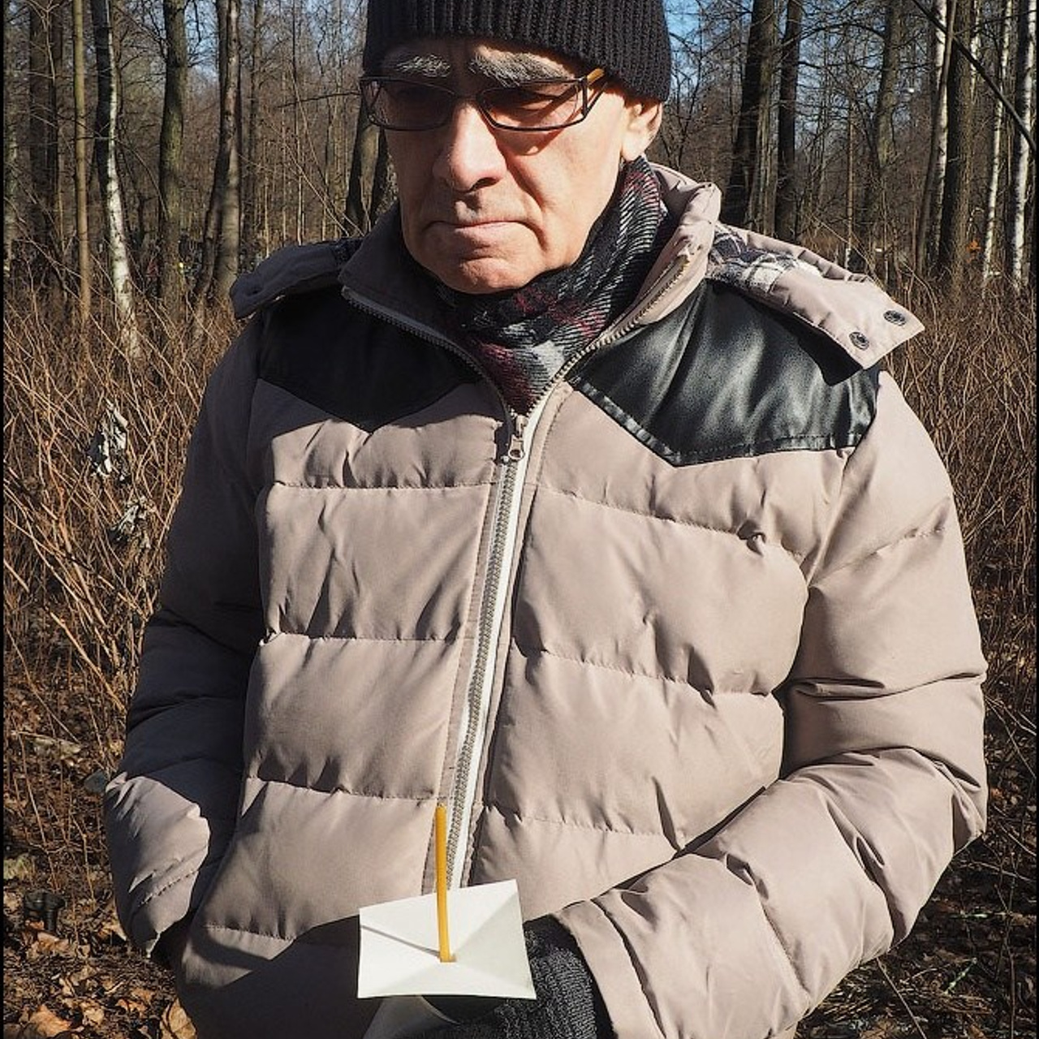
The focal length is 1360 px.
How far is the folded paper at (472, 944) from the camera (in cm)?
80.4
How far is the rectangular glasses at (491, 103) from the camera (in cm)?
83.3
